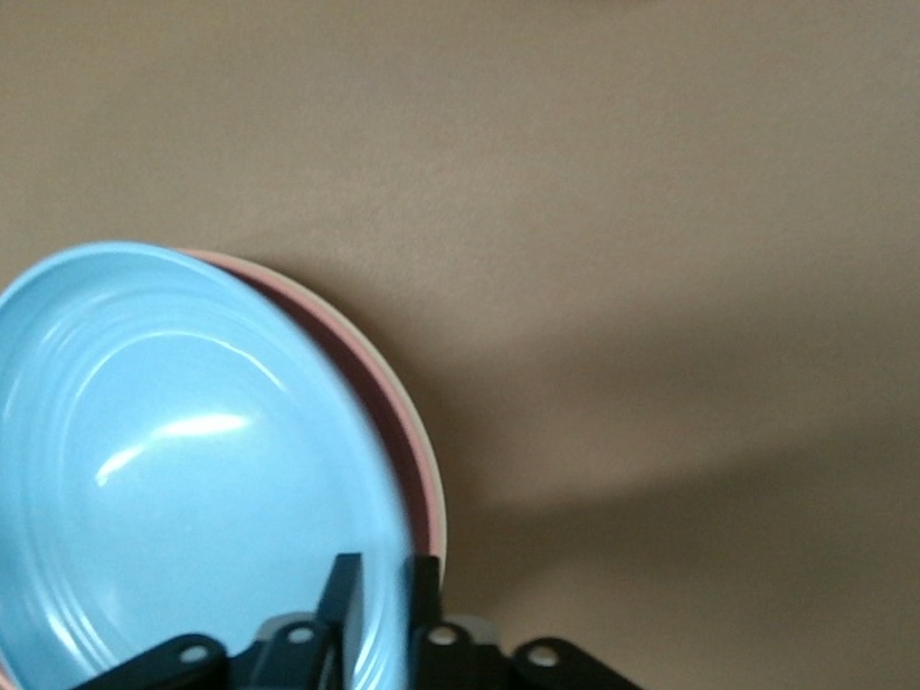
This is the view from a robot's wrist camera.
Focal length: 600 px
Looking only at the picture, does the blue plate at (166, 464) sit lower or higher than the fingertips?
Higher.
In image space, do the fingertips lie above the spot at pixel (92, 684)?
Yes.
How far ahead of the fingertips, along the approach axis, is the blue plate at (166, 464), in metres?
About 0.032 metres.
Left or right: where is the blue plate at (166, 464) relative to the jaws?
Left.
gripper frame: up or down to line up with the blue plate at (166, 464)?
Up.
